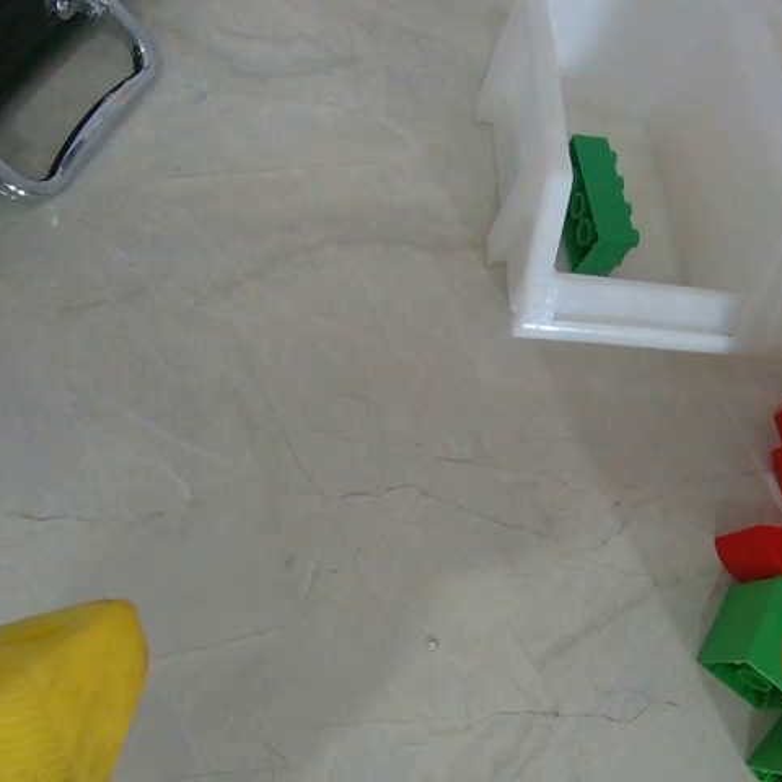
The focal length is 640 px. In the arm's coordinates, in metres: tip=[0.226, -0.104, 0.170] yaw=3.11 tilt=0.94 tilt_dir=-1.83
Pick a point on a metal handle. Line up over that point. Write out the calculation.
Metal handle: at (70, 131)
Where the gripper would land: (333, 675)
Gap right in the picture ~ -0.132 m
Gap up in the picture ~ 0.217 m
Picture right, in the arm's axes = (cos(yaw), sin(yaw)) = (cos(3.11), sin(3.11)) = (-1.000, 0.032)
Picture up, in the arm's axes = (-sin(yaw), cos(yaw)) = (-0.032, -1.000)
Move = gap right * picture right + gap up * picture up = -0.132 * (-1.000, 0.032) + 0.217 * (-0.032, -1.000) = (0.125, -0.221) m
Target = tip + move = (0.226, -0.104) + (0.125, -0.221) = (0.351, -0.325) m
Distance to move = sqrt(0.125**2 + (-0.221)**2) = 0.254 m
Lined up already (within 0.02 m)? 0.254 >= 0.02, so no
